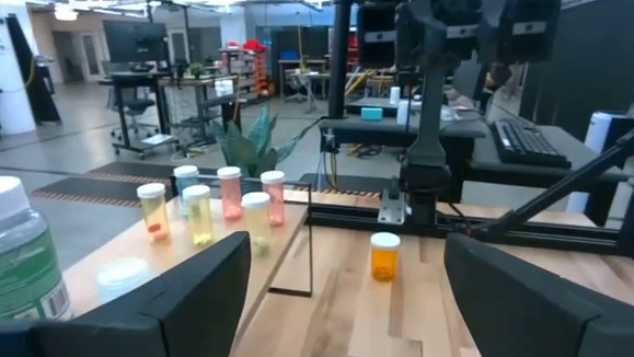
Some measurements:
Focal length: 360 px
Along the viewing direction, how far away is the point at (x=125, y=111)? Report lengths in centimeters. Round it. 412 cm from the camera.
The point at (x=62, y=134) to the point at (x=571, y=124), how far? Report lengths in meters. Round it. Around 6.10 m, point to point.
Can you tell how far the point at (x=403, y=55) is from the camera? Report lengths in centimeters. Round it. That's 36 cm.
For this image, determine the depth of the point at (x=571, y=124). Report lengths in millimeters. The point at (x=571, y=124) sits about 3119 mm away.
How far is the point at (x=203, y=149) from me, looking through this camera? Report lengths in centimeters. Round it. Roughly 420 cm.
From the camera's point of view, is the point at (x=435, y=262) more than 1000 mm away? Nope.
